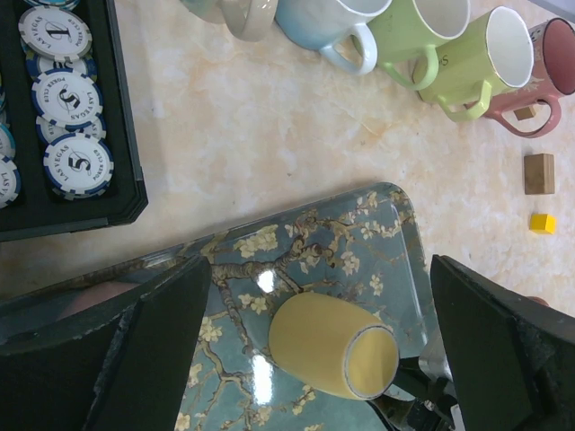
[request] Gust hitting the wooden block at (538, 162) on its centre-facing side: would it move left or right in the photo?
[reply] right
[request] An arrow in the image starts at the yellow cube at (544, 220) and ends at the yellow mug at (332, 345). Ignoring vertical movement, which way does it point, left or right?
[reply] left
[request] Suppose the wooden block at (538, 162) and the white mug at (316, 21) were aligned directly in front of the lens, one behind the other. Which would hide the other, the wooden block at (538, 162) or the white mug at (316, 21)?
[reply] the white mug
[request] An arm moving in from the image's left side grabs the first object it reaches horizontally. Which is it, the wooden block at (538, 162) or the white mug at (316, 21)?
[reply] the white mug
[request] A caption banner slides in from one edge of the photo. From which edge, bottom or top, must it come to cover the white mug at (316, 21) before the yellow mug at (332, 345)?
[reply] top
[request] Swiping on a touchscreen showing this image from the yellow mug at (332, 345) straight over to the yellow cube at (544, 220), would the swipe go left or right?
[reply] right
